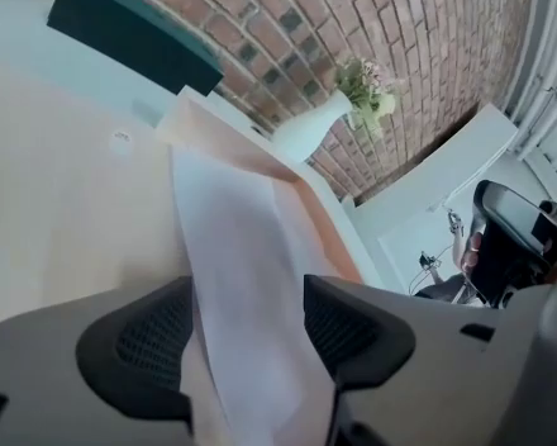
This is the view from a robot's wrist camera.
In this picture, how far from the camera is the spot at [355, 200]?
Options: 138.6 centimetres | 94.5 centimetres
138.6 centimetres
Distance of the spot at [123, 118] from the lens?
Options: 5.7 centimetres | 12.4 centimetres | 8.4 centimetres | 18.3 centimetres
12.4 centimetres
Find the distance between the spot at [86, 246] and the camera.
Options: 7.7 centimetres | 3.8 centimetres
7.7 centimetres
need distance the spot at [355, 200] to the spot at [86, 246]
Options: 148.0 centimetres | 309.5 centimetres
148.0 centimetres
Compute the depth of the spot at [372, 214] in camera coordinates.
Options: 124.6 centimetres | 426.4 centimetres | 230.5 centimetres
124.6 centimetres
